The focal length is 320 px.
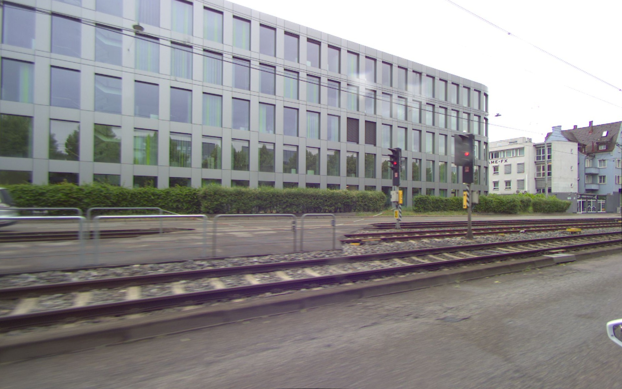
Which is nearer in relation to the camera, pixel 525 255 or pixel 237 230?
pixel 525 255

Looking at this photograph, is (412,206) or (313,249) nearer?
(313,249)

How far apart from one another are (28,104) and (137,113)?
20.8 feet

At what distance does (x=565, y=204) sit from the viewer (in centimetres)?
4339

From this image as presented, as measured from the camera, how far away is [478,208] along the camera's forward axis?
35226 mm

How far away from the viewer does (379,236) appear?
36.3ft

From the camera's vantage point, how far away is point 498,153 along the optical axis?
65905 mm

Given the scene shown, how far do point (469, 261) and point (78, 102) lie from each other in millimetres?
26659

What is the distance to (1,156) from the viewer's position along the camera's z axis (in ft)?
67.2

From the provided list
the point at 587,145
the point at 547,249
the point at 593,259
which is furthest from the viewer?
the point at 587,145

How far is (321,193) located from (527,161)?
2162 inches

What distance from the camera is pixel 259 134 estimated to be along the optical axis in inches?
1159

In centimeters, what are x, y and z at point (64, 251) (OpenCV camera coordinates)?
(-521, 110, 667)

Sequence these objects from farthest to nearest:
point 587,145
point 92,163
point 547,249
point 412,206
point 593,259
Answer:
point 587,145 → point 412,206 → point 92,163 → point 547,249 → point 593,259

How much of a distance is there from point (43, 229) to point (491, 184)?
2859 inches

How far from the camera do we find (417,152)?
40.0 m

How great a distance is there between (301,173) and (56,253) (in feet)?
84.6

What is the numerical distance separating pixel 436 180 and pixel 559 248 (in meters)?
35.0

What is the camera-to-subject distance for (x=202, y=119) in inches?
1069

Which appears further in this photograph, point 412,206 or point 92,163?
point 412,206

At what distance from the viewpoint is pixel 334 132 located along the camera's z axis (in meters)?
34.2

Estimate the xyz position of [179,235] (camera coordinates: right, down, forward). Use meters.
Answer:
(-4.06, 1.12, 9.68)

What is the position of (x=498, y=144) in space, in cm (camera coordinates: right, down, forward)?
(3794, -1043, 6544)
